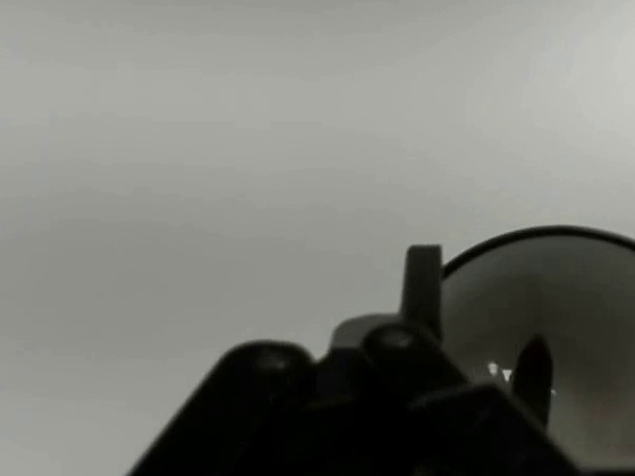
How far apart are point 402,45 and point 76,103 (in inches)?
4.90

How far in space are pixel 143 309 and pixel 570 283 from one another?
5.94 inches

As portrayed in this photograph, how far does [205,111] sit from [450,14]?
102 millimetres

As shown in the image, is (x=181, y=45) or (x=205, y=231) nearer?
(x=205, y=231)

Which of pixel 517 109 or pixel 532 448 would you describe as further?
pixel 517 109

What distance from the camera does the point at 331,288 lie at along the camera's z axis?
275 millimetres

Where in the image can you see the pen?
(533, 374)

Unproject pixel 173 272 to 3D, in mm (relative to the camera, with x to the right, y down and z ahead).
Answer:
(-48, 12, 283)

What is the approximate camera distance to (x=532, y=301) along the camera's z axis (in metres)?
0.198

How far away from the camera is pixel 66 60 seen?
0.314m

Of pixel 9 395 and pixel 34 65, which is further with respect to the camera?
pixel 34 65

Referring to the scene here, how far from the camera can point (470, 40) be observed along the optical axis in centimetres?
29.8

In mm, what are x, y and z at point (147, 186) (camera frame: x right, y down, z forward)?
(-60, -19, 294)

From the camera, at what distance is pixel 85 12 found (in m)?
0.320

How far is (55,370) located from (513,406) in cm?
21.2

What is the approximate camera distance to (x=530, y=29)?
0.297 metres

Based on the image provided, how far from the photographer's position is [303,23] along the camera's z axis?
1.011ft

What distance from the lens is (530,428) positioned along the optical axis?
0.303 feet
